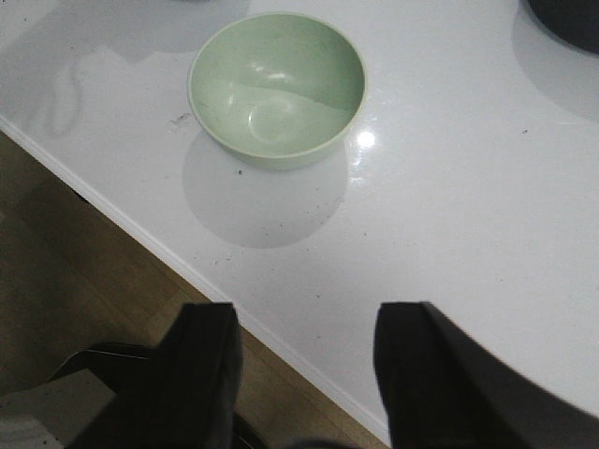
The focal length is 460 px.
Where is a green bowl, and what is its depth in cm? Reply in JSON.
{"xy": [277, 83], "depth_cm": 39.5}
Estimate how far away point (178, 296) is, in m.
1.144
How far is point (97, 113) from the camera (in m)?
0.406
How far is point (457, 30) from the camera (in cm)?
44.3
